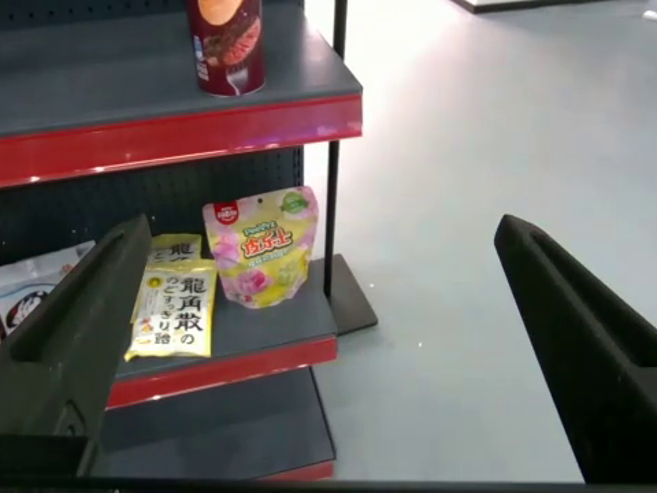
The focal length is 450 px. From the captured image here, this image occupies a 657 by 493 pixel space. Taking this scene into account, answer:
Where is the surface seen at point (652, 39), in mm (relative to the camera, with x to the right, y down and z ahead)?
(2184, -1412, 3284)

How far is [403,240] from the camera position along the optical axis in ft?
5.85

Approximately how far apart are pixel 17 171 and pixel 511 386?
1368 millimetres

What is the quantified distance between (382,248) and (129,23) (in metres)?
1.29

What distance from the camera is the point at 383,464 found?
1177mm

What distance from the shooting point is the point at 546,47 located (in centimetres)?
313.7

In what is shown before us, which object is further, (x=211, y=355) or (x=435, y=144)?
(x=435, y=144)

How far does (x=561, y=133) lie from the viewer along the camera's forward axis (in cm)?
240.6

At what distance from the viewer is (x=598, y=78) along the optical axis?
283.6 cm

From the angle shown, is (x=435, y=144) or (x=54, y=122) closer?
(x=54, y=122)

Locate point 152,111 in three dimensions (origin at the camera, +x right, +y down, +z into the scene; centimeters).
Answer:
(-15.9, -12.2, 39.2)

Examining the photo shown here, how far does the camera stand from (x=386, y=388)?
1.33 meters

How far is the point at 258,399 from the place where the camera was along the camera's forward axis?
3.639 feet

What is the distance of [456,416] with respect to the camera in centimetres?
128.9

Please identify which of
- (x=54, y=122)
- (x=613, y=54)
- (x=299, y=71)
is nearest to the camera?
(x=54, y=122)

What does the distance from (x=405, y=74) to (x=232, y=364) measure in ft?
8.04

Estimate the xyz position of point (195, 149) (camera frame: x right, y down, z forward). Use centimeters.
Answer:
(-12.5, -9.0, 41.1)

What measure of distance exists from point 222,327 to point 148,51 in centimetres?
44.0

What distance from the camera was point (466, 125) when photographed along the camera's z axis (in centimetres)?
240.1

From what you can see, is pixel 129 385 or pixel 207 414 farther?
pixel 207 414

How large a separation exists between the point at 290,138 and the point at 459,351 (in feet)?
3.85

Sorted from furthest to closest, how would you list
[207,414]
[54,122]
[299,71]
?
[207,414] → [299,71] → [54,122]

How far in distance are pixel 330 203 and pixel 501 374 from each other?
0.74 meters
